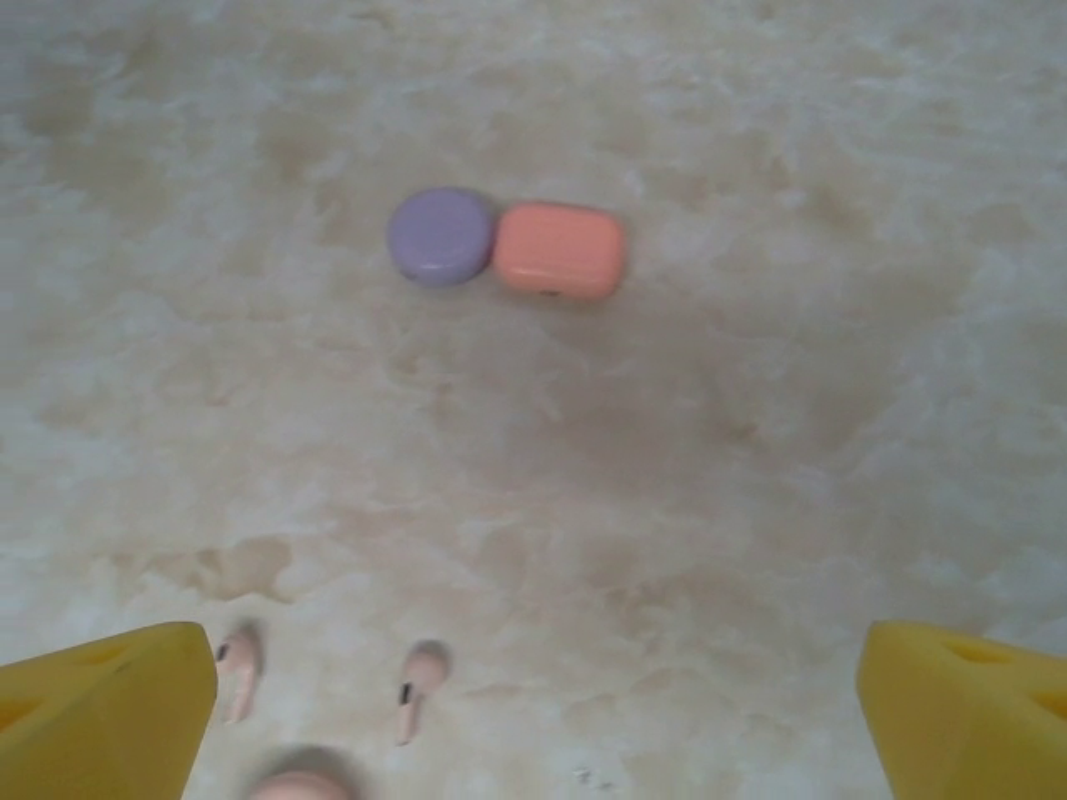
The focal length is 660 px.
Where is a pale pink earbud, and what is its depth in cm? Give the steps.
Position in the image: (239, 662)
Edges: (234, 634), (246, 715)
Apparent span = sqrt((246 - 234)^2 + (715 - 634)^2) = 82 px
True span ≈ 3.2 cm
Depth = focal length * true span / apparent span = 660 * 3.2 / 82 = 25.8 cm
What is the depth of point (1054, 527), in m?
0.275
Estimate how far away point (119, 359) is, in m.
0.303
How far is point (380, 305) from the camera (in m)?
0.312
